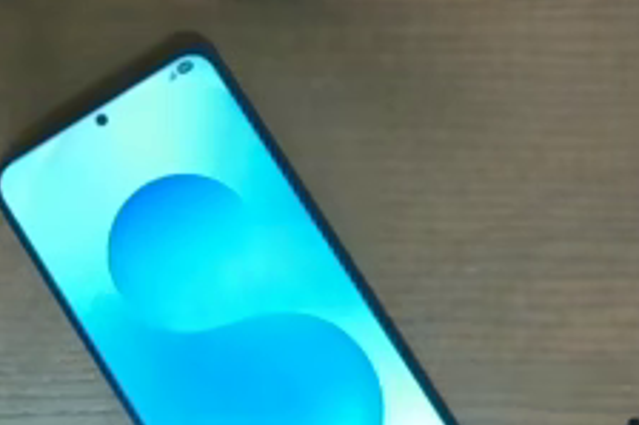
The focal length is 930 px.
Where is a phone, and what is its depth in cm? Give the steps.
Location: (283, 403)
Opposite edges: (126, 408), (352, 265)
Size in the image = sqrt((352 - 126)^2 + (408 - 265)^2) = 267 px
True size: about 7.5 cm
Depth = focal length * true size / size in the image = 930 * 7.5 / 267 = 26.1 cm
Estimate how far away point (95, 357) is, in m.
0.261
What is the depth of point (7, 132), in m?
0.272
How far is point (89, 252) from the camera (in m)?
0.261
